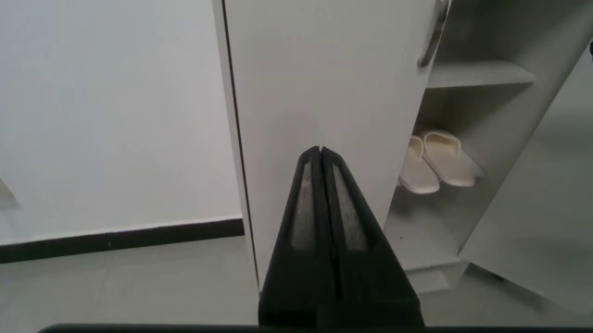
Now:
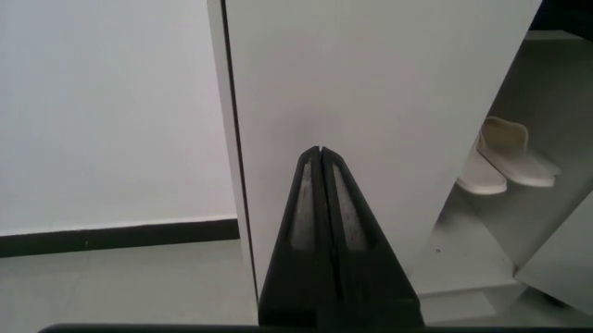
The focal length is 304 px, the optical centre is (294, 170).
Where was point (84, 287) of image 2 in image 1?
[111, 280]
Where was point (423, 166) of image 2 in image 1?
[371, 176]
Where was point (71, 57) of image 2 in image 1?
[106, 97]
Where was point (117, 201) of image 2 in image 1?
[136, 207]
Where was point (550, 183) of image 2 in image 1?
[472, 183]
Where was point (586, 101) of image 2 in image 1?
[495, 122]
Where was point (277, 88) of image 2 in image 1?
[270, 134]
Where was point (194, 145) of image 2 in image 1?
[201, 160]
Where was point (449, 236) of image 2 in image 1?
[410, 226]
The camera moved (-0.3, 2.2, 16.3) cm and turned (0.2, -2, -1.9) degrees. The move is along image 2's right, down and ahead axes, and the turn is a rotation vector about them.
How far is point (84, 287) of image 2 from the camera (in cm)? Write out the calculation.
Same point in image 1: (111, 280)
Lens distortion: small
With the camera's turn undone = (111, 280) rotated by (-0.2, 2, 1.9) degrees = (121, 273)
Parallax in x = 121 - 84 = 37 px
Pixels from centre = 121 - 294 = -173 px
Depth = (focal length * move right - pixels from centre * move ahead) / parallax = (304 * (-0.3) - (-173) * 16.3) / 37 = (-91.2 - (-2819.9)) / 37 = 2728.7 / 37 = 73.7 cm
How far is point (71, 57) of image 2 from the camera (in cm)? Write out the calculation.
Same point in image 1: (106, 97)
Lens distortion: small
With the camera's turn undone = (106, 97) rotated by (-0.2, 2, 1.9) degrees = (123, 94)
Parallax in x = 123 - 71 = 52 px
Pixels from centre = 123 - 294 = -171 px
Depth = (focal length * move right - pixels from centre * move ahead) / parallax = (304 * (-0.3) - (-171) * 16.3) / 52 = (-91.2 - (-2787.3)) / 52 = 2696.1 / 52 = 51.8 cm
